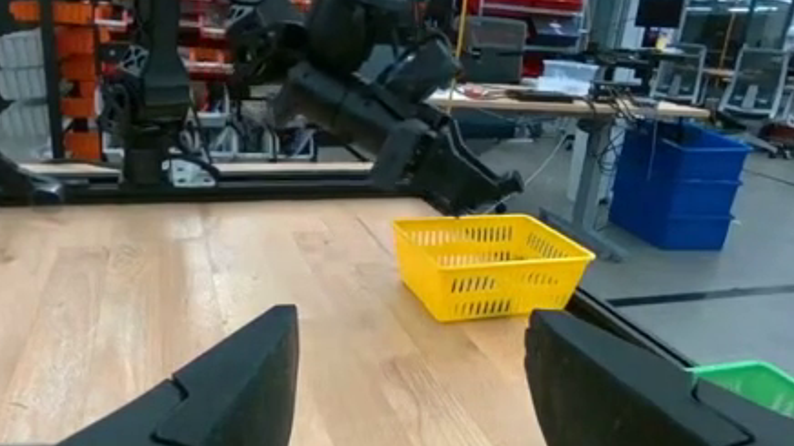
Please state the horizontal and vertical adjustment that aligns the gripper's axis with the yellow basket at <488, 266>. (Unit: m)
0.097 metres to the right / 0.138 metres down
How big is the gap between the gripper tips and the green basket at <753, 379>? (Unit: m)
0.334 metres
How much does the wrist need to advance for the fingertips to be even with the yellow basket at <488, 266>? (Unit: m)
0.332 metres
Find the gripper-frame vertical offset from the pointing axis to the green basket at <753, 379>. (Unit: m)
0.149 metres down
